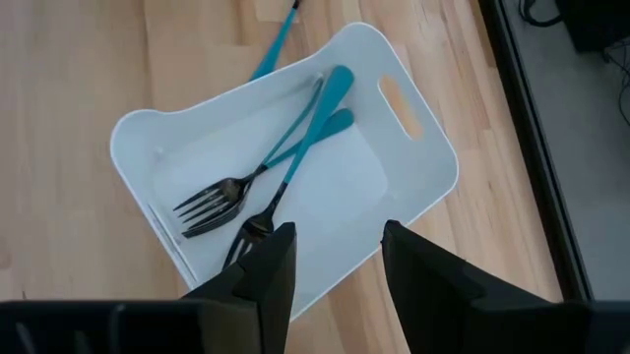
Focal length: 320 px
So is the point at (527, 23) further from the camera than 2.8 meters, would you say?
No
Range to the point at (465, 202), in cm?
33.3 centimeters
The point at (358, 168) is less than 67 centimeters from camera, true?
Yes
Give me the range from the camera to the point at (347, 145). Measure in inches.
11.5 inches
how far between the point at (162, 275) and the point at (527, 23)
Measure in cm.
229.9 centimeters
